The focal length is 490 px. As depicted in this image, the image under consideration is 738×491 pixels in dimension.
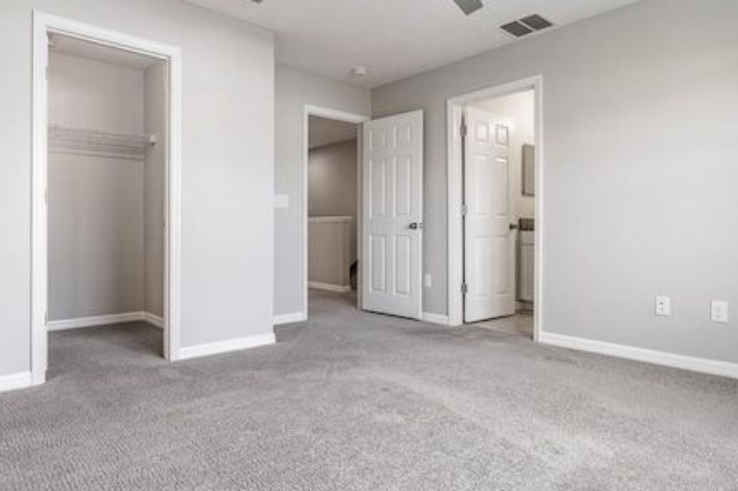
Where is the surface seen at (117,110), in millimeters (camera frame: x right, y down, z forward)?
(-2445, -1311, 4577)

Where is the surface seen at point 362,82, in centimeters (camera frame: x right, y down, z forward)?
(-8, -175, 517)

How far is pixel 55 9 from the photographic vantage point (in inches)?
107

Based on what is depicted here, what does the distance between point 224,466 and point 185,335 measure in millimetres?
1693

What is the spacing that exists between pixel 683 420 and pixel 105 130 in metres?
4.91

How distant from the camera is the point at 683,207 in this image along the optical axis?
3.23 metres

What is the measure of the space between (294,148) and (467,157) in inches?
66.2

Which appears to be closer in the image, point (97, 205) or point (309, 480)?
point (309, 480)

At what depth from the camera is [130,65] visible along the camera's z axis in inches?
180

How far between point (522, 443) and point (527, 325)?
278 cm

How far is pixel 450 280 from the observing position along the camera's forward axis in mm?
4602

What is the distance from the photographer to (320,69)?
4721 mm

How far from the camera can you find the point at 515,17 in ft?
11.7

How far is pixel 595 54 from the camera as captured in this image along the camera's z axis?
360 cm

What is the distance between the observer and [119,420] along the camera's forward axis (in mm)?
2197

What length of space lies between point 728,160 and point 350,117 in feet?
11.0

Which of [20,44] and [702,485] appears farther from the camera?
[20,44]

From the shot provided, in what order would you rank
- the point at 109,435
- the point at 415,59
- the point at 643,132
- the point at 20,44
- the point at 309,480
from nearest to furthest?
the point at 309,480
the point at 109,435
the point at 20,44
the point at 643,132
the point at 415,59

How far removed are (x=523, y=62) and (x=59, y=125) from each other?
4.08 meters

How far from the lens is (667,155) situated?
329 centimetres

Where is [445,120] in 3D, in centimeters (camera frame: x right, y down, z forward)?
(72, -120, 464)

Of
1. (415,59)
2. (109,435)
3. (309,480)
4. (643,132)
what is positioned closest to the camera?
(309,480)
